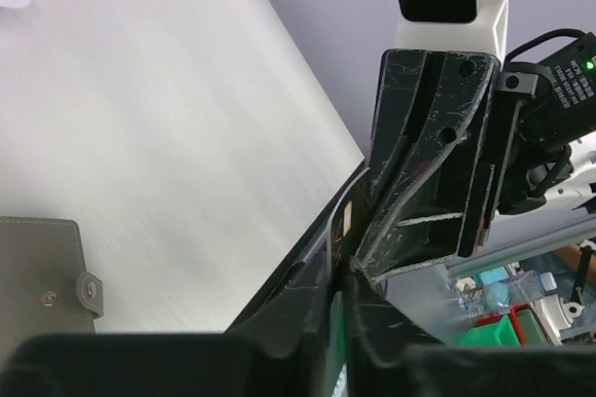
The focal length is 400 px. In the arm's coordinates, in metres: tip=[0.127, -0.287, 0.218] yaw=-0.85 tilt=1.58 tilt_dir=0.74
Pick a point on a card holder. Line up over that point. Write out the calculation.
Card holder: at (48, 295)
Where the gripper would land: (83, 380)
Offset right in the picture ≈ -0.043 m
Offset up in the picture ≈ 0.035 m
Picture right, in the arm's axes = (cos(yaw), sin(yaw)) = (cos(-0.85), sin(-0.85)) = (0.660, -0.751)
Picture up, in the arm's axes = (-sin(yaw), cos(yaw)) = (0.751, 0.660)
Move = offset right · picture right + offset up · picture up = -0.043 · (0.660, -0.751) + 0.035 · (0.751, 0.660) = (-0.002, 0.055) m
New position = tip + move = (0.127, -0.287) + (-0.002, 0.055) = (0.125, -0.232) m
Length of the move = √((-0.002)² + 0.055²) = 0.055 m
Already lined up (within 0.02 m)? 0.055 ≥ 0.02, so no
